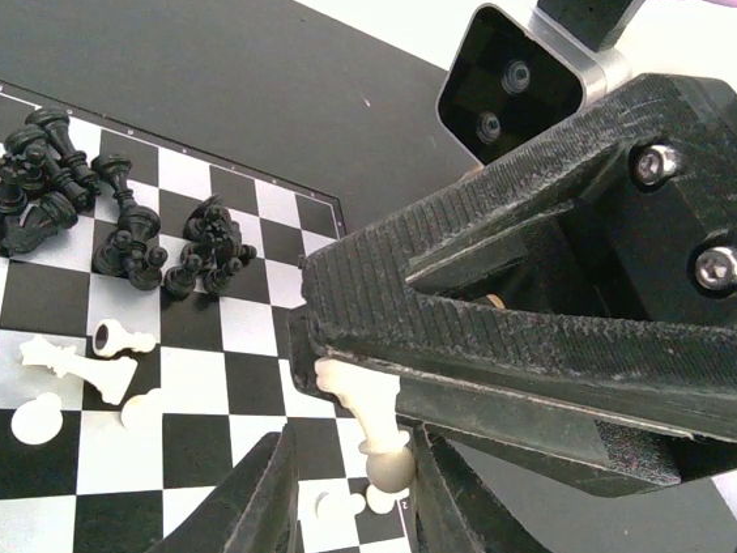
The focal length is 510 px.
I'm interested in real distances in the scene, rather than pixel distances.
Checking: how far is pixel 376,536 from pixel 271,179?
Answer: 22.8 centimeters
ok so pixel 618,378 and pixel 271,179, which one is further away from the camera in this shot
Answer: pixel 271,179
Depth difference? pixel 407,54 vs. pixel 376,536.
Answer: 46.2 centimeters
